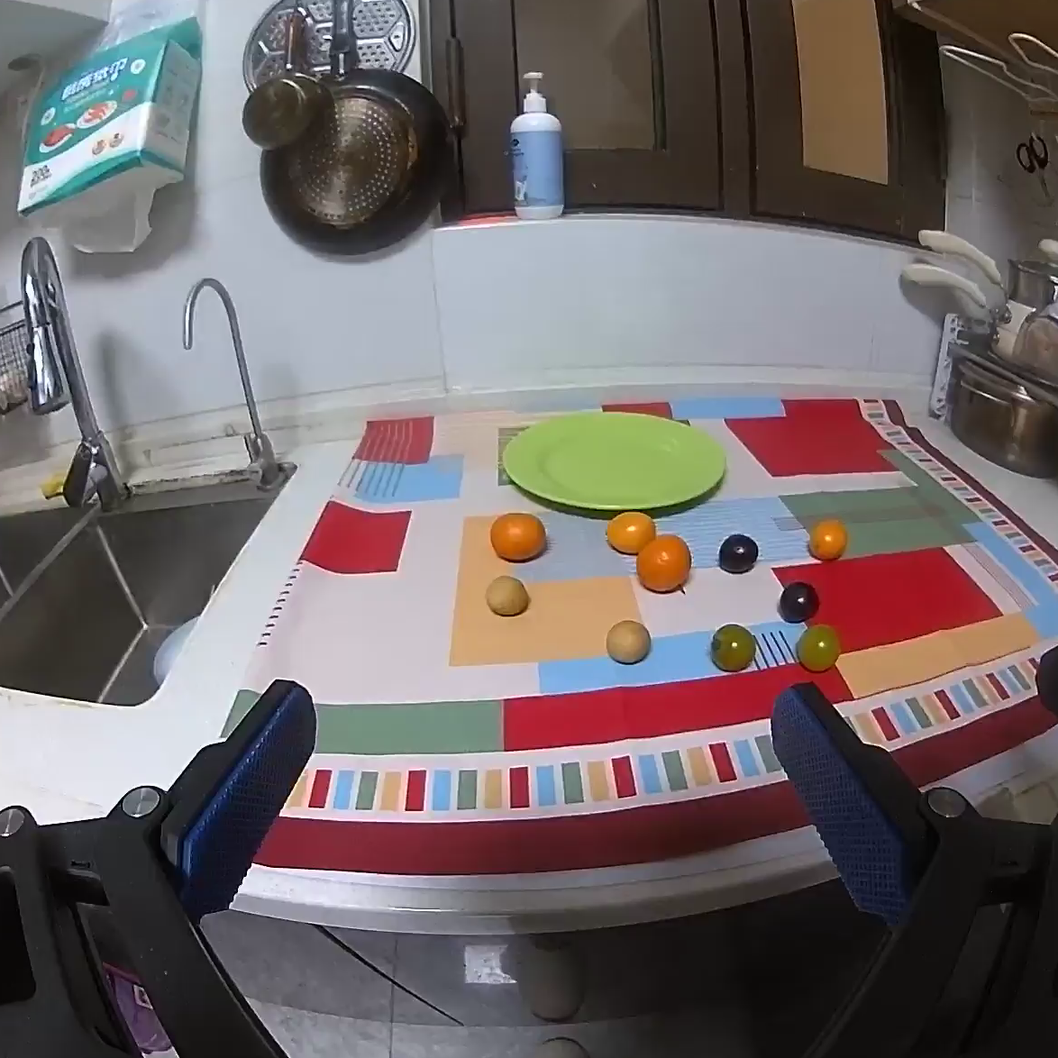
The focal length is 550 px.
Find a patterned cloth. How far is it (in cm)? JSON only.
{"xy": [406, 728], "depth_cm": 29.2}
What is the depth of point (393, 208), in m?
0.51
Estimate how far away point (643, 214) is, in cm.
61.3
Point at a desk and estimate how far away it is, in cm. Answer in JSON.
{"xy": [100, 728], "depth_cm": 27.0}
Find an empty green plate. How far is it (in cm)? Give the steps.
Location: (614, 462)
Edge pixels: (501, 463), (725, 463)
Span in the image = 725 - 501 = 224 px
True span ~ 21.8 cm
Distance = focal length * true span / span in the image = 550 * 21.8 / 224 = 53.5 cm
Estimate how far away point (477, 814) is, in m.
0.24
